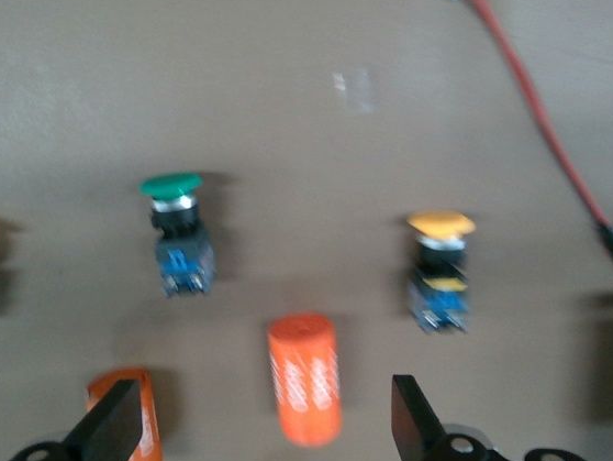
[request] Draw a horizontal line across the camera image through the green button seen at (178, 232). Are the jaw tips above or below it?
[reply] below
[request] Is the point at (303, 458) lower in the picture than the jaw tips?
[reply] yes
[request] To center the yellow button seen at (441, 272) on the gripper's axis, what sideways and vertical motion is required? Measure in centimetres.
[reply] 11 right, 2 up
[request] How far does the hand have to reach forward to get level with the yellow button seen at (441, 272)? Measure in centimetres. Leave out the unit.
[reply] 12
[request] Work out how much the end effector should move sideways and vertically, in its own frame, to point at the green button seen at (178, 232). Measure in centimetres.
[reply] 7 left, 5 up
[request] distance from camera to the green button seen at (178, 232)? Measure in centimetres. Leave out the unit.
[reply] 28
